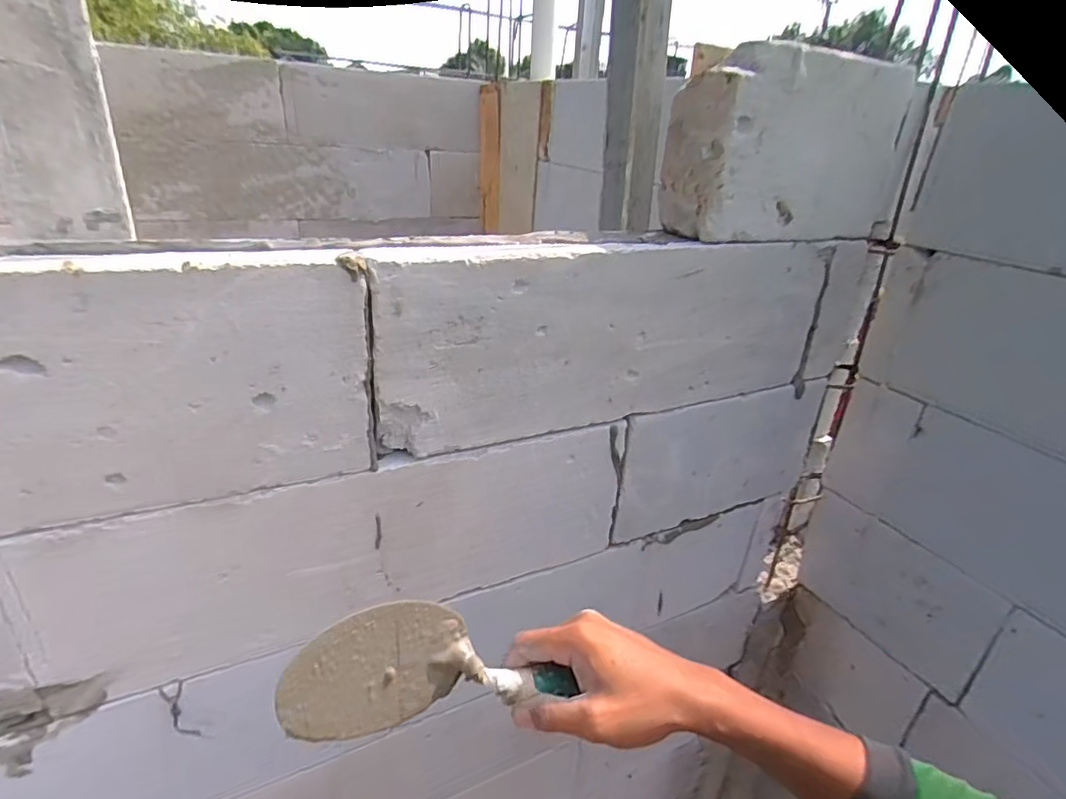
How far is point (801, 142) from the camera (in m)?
0.608
